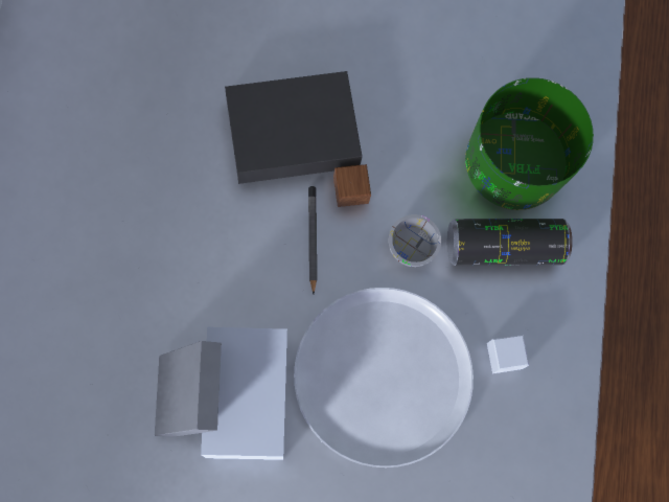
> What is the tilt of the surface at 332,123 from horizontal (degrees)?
About 0°
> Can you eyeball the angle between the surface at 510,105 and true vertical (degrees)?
About 2°
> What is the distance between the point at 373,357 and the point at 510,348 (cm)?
About 15 centimetres
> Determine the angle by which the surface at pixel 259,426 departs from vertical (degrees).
About 90°
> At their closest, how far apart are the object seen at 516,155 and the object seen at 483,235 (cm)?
About 2 centimetres
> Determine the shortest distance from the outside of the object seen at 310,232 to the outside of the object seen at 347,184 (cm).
About 2 centimetres
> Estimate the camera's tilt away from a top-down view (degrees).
About 14°
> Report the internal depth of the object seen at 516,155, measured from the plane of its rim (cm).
About 10 centimetres
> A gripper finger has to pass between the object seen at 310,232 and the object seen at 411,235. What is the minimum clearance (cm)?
About 8 centimetres
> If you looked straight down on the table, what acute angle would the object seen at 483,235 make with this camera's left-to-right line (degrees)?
About 1°
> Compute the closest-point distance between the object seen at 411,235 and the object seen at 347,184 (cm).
About 4 centimetres
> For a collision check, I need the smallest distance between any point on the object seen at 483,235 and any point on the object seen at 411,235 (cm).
About 1 centimetre
